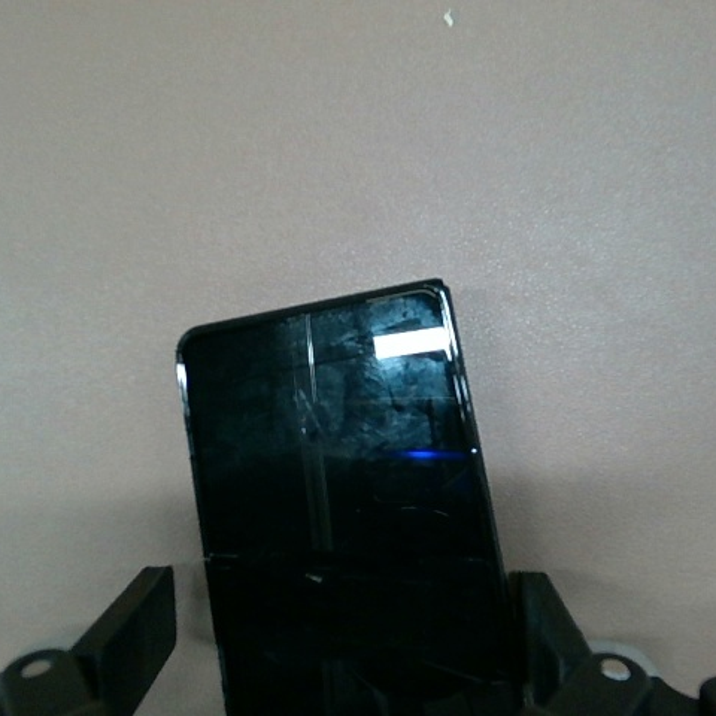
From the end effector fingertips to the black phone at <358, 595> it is 3.7 cm.
